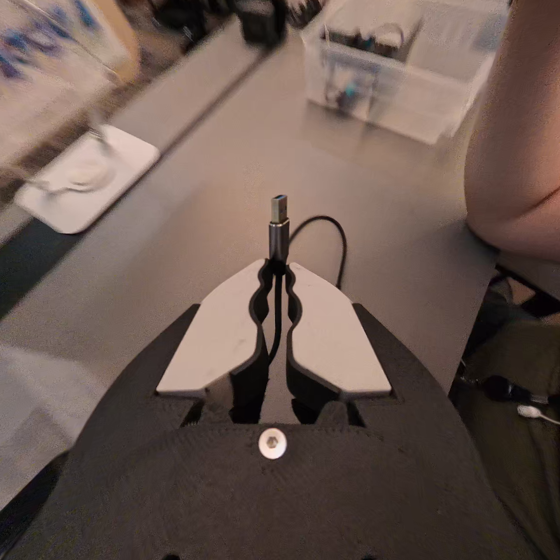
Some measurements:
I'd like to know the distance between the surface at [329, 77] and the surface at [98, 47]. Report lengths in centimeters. 35
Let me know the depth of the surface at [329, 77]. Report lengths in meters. 0.42
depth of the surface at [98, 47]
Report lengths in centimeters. 31
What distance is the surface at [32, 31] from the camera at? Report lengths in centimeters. 27
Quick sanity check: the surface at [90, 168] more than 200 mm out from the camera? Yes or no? yes
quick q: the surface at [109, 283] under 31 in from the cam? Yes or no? yes
